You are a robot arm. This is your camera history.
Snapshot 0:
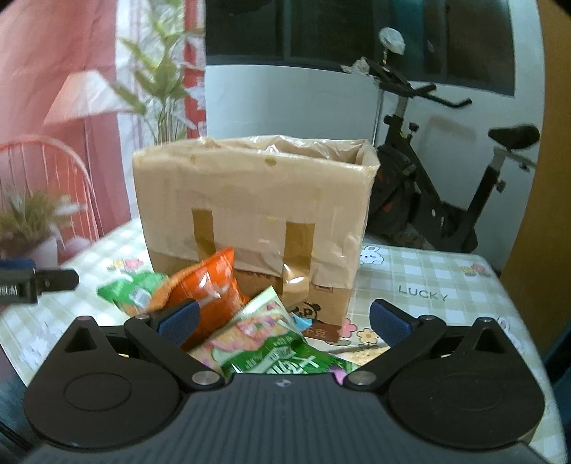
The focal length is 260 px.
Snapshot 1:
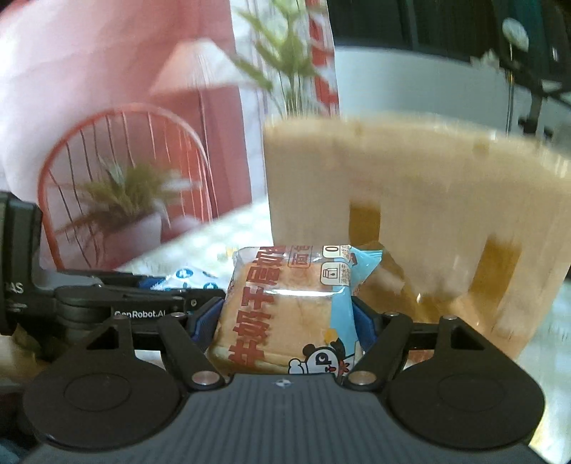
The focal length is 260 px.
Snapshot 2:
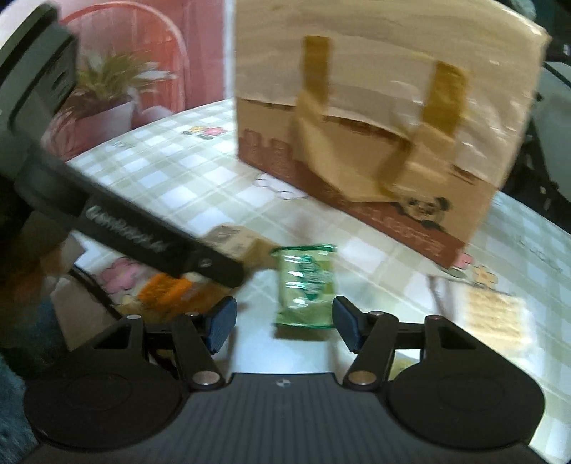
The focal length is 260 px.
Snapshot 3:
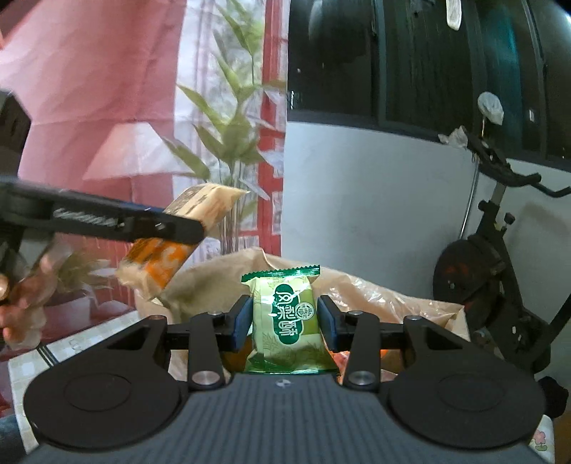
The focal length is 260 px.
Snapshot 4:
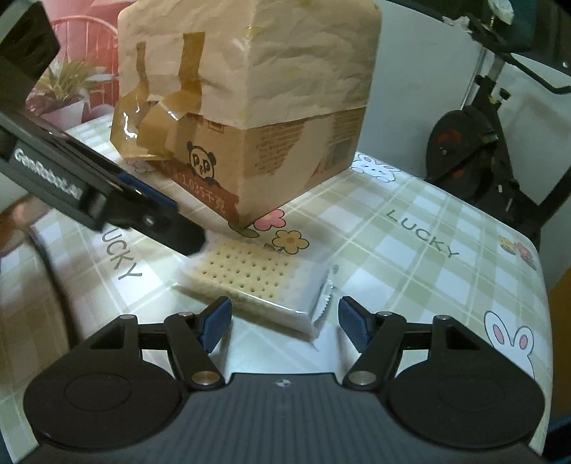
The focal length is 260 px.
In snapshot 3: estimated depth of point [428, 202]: 1.272 metres
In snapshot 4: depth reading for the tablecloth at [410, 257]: 0.231 metres
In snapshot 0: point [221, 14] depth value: 1.057 metres
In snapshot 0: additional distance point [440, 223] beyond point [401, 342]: 1.019 metres
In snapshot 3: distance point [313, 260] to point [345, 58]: 1.094 metres
